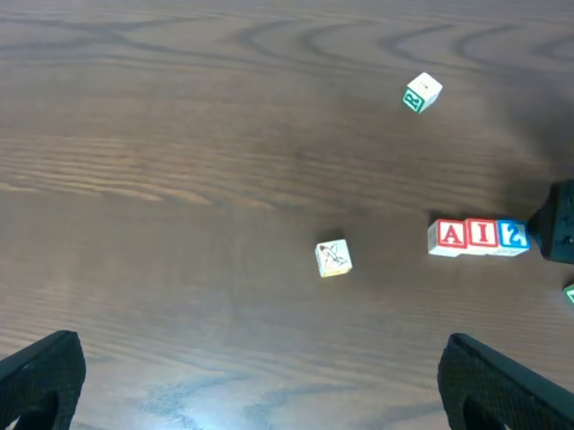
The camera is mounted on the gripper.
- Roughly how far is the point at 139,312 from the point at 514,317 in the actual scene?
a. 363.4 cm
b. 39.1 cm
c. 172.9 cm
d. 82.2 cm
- b
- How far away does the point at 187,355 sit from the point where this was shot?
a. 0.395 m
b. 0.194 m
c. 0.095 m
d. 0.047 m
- a
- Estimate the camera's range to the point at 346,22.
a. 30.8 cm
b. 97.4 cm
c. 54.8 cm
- c
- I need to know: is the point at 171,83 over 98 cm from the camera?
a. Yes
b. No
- b
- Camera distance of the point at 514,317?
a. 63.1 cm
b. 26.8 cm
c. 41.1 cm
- c
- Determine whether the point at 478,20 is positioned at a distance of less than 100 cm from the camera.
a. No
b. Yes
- b
